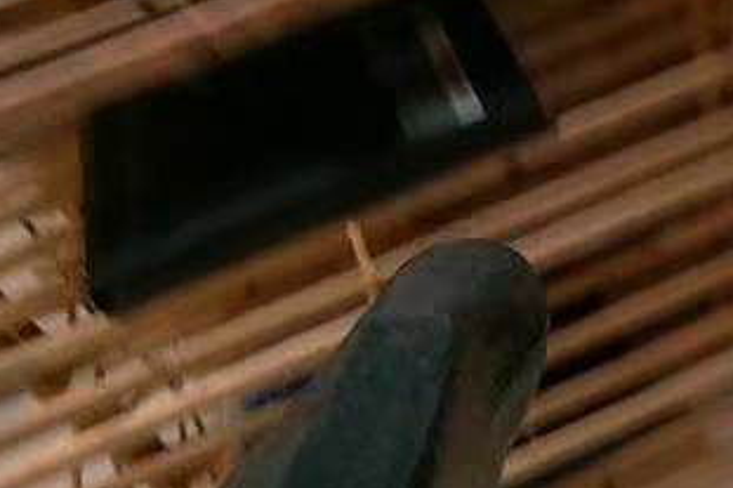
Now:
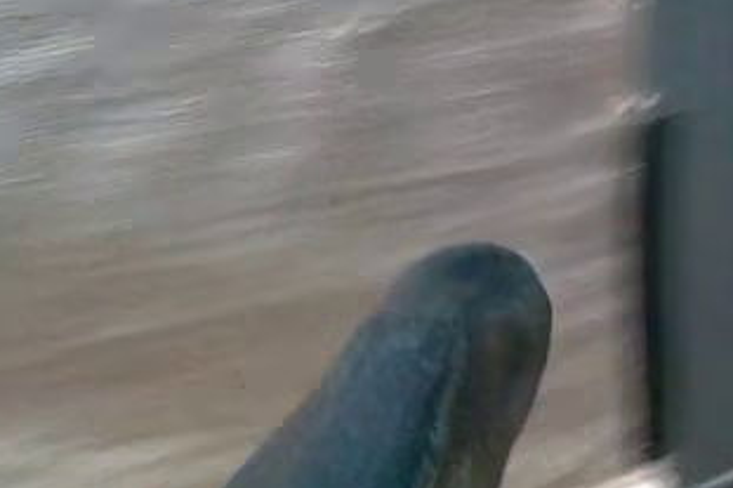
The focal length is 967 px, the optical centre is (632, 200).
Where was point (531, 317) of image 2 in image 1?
on the gripper
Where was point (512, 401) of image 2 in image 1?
on the gripper
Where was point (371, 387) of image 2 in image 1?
on the gripper
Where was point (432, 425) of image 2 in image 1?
on the gripper
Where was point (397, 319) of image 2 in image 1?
on the gripper
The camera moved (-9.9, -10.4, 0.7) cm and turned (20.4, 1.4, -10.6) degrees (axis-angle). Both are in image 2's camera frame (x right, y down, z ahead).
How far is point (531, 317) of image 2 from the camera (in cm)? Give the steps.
Match in image 1: it moves with the camera, so can't triangulate
Depth ≈ 9.4 cm
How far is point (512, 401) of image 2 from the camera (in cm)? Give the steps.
Match in image 1: it moves with the camera, so can't triangulate
Depth ≈ 9.0 cm
